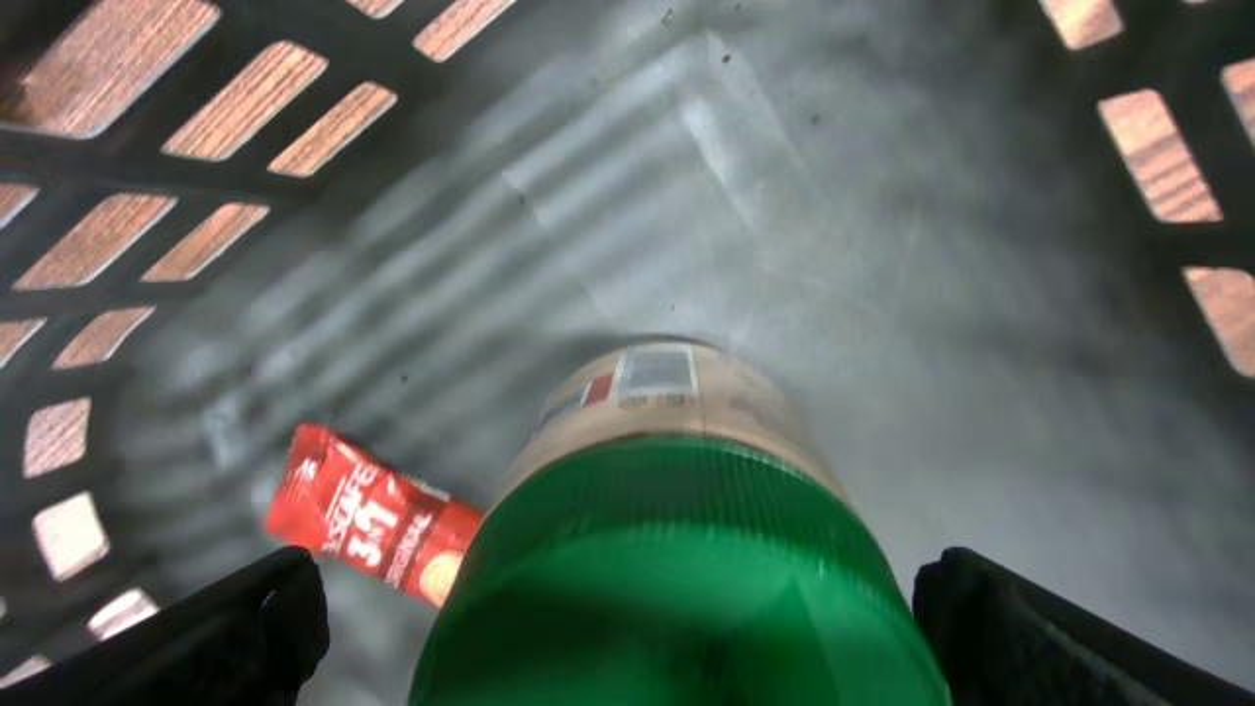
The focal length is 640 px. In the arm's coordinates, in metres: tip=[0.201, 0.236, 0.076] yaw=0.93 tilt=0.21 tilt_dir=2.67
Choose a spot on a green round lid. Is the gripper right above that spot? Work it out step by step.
Green round lid: at (677, 579)
Going straight down, the gripper lands at: (633, 432)
Error right in the picture ≈ 0.007 m
Error up in the picture ≈ 0.015 m, after correcting for the viewing angle (in raw pixels, the point is below the landing spot)
Picture right, in the arm's axes = (cos(yaw), sin(yaw)) = (cos(0.93), sin(0.93)) = (0.598, 0.802)
Picture up, in the arm's axes = (-sin(yaw), cos(yaw)) = (-0.802, 0.598)
Move = error right × picture right + error up × picture up = 0.007 × (0.598, 0.802) + 0.015 × (-0.802, 0.598) = (-0.008, 0.015) m
Goal = tip + move = (0.201, 0.236) + (-0.008, 0.015) = (0.193, 0.251) m
Distance to move = √((-0.008)² + 0.015²) = 0.017 m
Lined up (within 0.02 m)? 0.017 < 0.02, so yes
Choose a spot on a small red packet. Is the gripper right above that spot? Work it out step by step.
Small red packet: at (359, 512)
Going straight down, the gripper lands at: (633, 432)
Error right in the picture ≈ -0.066 m
Error up in the picture ≈ -0.020 m
Picture right, in the arm's axes = (cos(yaw), sin(yaw)) = (cos(0.93), sin(0.93)) = (0.598, 0.802)
Picture up, in the arm's axes = (-sin(yaw), cos(yaw)) = (-0.802, 0.598)
Move = error right × picture right + error up × picture up = -0.066 × (0.598, 0.802) + (-0.020) × (-0.802, 0.598) = (-0.023, -0.065) m
Goal = tip + move = (0.201, 0.236) + (-0.023, -0.065) = (0.178, 0.171) m
Distance to move = √((-0.023)² + (-0.065)²) = 0.069 m
Lined up (within 0.02 m)? 0.069 ≥ 0.02, so no
